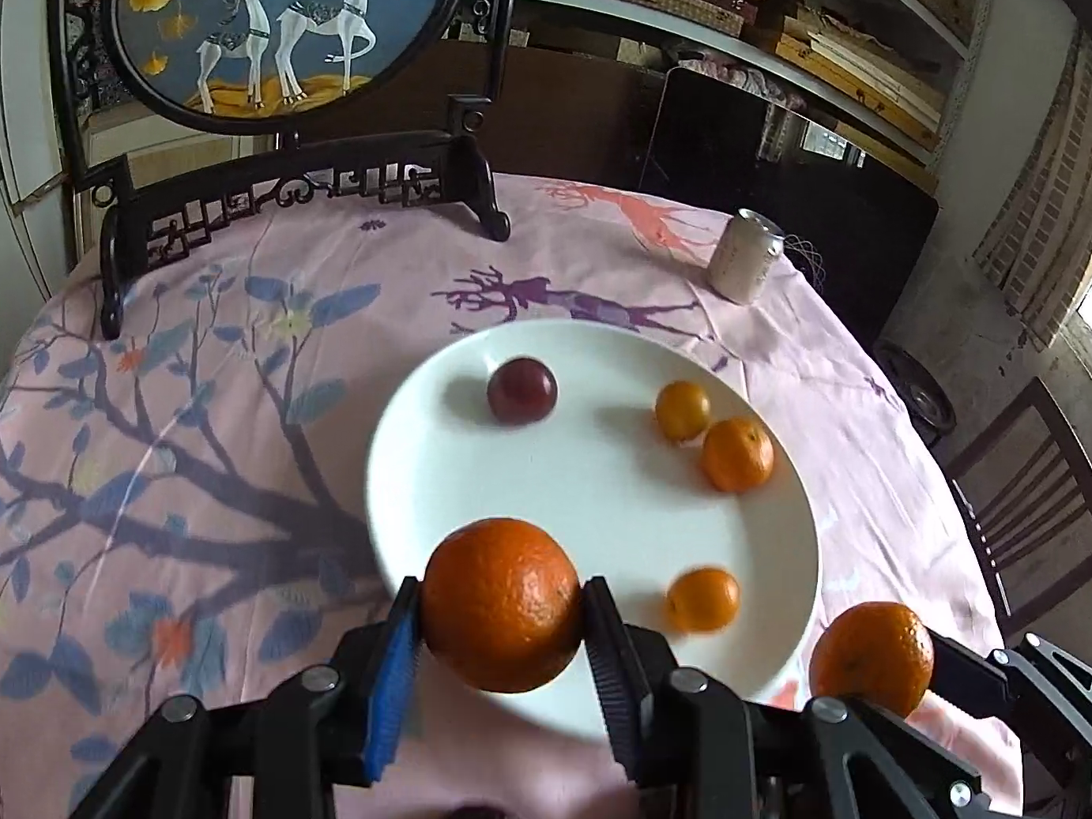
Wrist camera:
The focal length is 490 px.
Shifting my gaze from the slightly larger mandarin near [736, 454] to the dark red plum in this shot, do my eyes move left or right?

left

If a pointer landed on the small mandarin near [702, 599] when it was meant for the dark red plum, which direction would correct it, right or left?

left

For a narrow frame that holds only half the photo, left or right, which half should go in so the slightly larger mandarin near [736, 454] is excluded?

left

